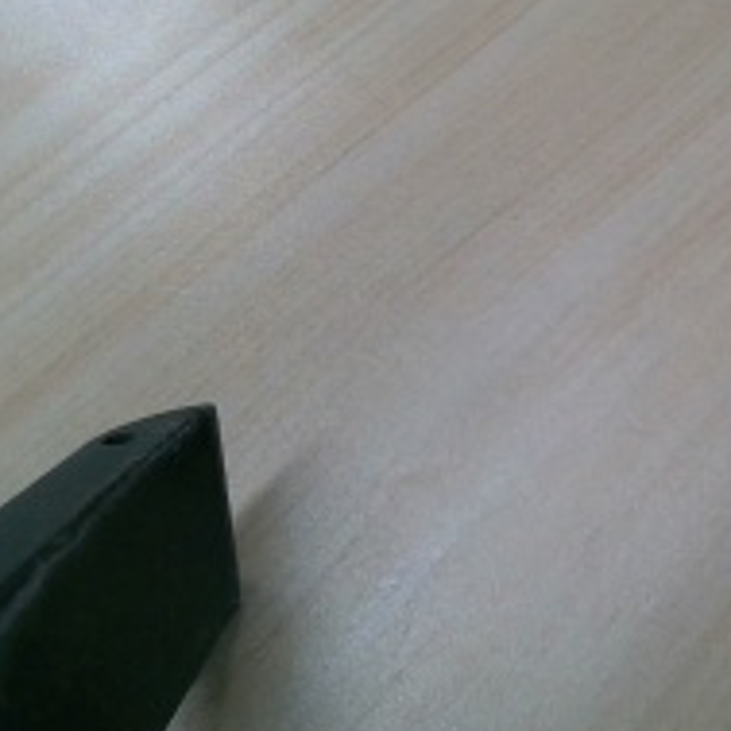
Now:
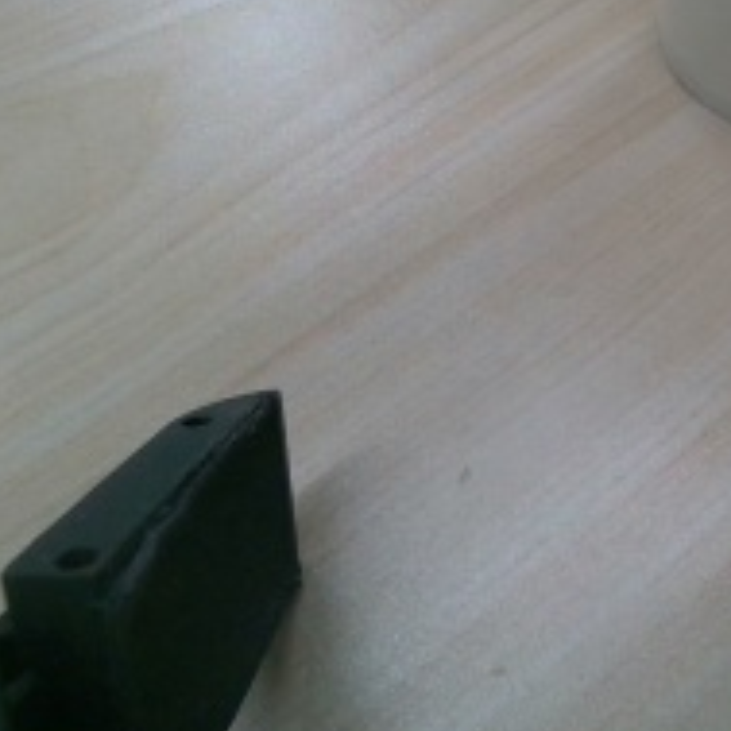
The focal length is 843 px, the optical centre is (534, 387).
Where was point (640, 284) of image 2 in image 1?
[243, 421]
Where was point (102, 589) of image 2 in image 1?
on the gripper
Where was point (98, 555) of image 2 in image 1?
on the gripper
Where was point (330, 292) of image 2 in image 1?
out of view
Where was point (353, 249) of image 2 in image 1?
out of view
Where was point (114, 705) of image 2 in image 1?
on the gripper
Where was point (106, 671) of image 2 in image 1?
on the gripper
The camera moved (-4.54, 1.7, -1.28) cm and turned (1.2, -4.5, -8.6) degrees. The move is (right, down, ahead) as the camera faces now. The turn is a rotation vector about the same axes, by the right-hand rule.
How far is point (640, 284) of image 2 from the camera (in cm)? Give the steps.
Match in image 1: (243, 421)
Lens distortion: small
Without the rotation = (243, 421) rotated by (-1.2, 4.5, 8.6) degrees = (312, 400)
Disparity in x = 312 - 640 = -328 px
Pixels from centre = 312 - 534 = -222 px
Depth = (focal length × move right - pixels from centre × move ahead) / disparity = (843 × (-4.54) - (-222) × (-1.28)) / (-328) = (-3827.22 - 284.16) / (-328) = -4111.38 / (-328) = 12.5 cm
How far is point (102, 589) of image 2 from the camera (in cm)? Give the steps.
Match in image 1: it moves with the camera, so can't triangulate
Depth ≈ 6.0 cm
